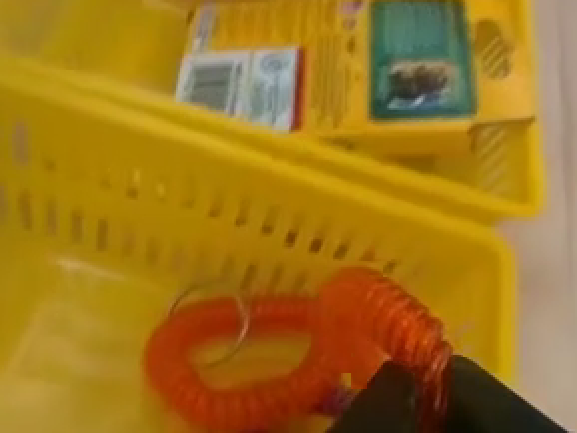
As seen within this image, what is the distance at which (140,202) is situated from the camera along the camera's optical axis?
6.97 inches

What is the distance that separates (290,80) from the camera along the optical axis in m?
0.221

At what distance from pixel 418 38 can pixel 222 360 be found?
12.4 cm

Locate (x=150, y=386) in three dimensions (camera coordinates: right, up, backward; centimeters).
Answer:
(-3.6, -4.5, -17.2)

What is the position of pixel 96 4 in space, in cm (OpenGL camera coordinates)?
(-6.1, 6.8, -22.5)

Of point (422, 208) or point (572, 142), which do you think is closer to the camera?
point (422, 208)

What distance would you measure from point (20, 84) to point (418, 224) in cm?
9.8

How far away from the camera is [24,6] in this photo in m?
0.181

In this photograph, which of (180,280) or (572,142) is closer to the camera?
(180,280)

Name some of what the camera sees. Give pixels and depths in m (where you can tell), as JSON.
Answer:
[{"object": "yellow-green card box", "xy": [368, 78], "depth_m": 0.213}, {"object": "orange coil band", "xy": [398, 338]}]

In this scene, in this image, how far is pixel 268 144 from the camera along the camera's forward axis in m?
0.164

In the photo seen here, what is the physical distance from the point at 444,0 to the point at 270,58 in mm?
65

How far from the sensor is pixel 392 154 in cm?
20.5

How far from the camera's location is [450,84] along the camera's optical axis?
0.675 ft

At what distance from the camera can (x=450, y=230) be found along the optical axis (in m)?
0.163

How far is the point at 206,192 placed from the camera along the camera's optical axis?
0.171 meters

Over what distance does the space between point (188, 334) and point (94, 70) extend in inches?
3.89

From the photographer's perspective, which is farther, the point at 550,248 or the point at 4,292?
the point at 550,248
